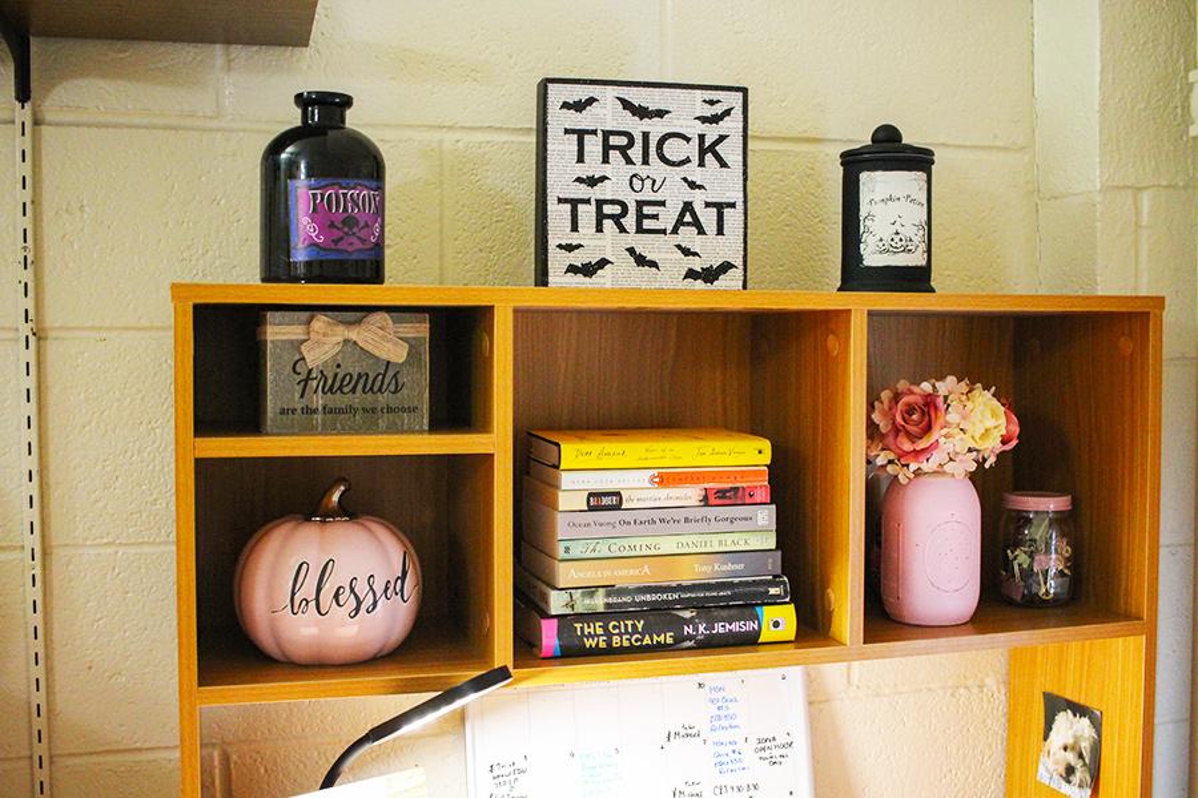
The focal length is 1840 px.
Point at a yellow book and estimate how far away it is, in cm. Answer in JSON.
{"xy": [646, 447], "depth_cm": 163.7}
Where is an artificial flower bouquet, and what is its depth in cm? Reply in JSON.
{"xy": [939, 428], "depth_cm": 170.5}
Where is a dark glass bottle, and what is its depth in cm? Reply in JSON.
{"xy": [322, 198], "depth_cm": 155.1}
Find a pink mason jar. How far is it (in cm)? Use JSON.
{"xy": [931, 551], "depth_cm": 171.7}
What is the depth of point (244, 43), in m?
1.716
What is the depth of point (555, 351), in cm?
177.9
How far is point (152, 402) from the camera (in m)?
1.717
